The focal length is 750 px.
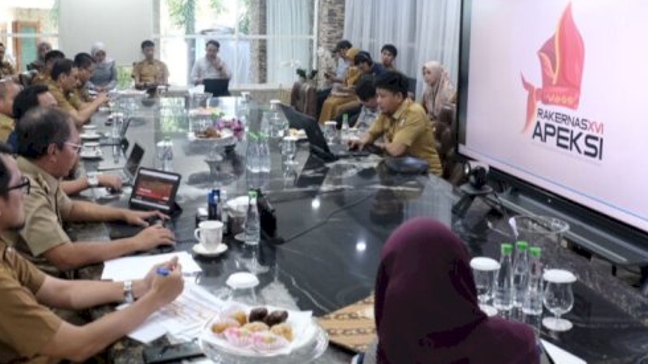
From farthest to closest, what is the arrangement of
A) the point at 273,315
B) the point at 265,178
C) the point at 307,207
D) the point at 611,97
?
the point at 265,178 → the point at 307,207 → the point at 611,97 → the point at 273,315

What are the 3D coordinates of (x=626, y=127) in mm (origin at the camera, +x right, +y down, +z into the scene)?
(944, -170, 2389)

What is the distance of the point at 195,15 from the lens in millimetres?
10447

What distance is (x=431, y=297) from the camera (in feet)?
4.01

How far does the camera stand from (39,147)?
8.02 ft

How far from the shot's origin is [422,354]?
4.07 ft

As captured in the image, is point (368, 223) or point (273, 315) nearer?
point (273, 315)

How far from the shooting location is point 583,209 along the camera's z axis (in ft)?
8.60

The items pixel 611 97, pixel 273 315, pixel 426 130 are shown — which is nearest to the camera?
pixel 273 315

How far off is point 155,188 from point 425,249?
1748mm

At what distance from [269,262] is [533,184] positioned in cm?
117

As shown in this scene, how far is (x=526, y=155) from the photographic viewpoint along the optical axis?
2.93m

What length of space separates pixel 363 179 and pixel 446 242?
7.58ft

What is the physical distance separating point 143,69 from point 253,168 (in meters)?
6.12

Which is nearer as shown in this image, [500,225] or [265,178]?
[500,225]

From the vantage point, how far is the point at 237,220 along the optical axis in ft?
8.23

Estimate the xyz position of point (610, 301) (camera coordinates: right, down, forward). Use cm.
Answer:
(77, 32, 204)

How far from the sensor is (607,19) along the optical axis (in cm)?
243

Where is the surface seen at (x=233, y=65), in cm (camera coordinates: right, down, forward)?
(-131, -169, 1082)

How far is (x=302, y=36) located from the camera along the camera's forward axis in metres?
11.1

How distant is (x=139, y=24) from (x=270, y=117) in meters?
5.42

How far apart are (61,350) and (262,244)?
875mm

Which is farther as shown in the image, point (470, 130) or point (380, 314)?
point (470, 130)
